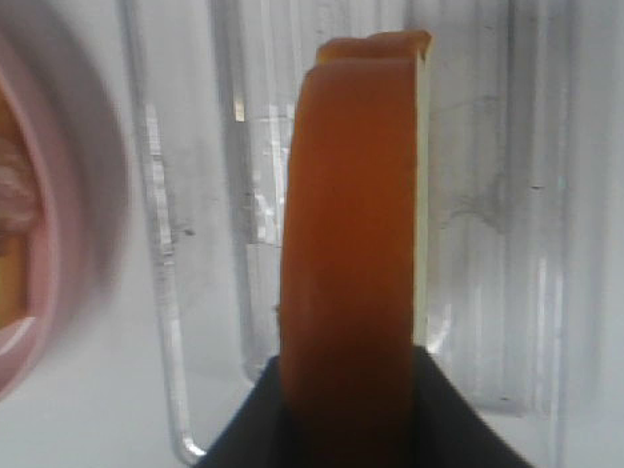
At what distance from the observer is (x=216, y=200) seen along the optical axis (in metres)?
0.267

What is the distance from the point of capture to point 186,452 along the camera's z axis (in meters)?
0.303

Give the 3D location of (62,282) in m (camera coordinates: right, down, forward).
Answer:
(-0.096, 0.018, 0.263)

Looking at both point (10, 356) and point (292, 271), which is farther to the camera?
point (10, 356)

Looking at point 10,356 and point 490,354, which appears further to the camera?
point 10,356

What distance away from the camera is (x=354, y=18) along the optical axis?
0.767 ft

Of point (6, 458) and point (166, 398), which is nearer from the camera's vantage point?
point (166, 398)

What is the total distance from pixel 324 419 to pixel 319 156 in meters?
0.034

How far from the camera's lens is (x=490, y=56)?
225 millimetres

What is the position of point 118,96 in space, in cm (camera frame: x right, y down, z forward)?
(-7.7, -5.5, 26.8)

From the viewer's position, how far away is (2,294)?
285mm

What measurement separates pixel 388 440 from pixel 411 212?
0.030 metres

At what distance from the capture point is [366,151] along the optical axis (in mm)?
87

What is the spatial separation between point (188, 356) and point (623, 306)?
174 mm

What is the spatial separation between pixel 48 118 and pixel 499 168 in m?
0.168

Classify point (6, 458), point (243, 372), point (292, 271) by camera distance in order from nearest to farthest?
point (292, 271) → point (243, 372) → point (6, 458)

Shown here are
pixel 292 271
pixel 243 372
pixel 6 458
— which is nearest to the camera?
pixel 292 271

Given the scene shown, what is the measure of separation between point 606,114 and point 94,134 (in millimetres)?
195

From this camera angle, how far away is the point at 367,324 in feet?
0.276

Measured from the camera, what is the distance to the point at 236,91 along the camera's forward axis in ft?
0.831

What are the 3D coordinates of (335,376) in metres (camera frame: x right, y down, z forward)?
(0.003, 0.018, 0.085)

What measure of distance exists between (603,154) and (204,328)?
0.170 metres

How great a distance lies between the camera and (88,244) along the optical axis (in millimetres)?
288
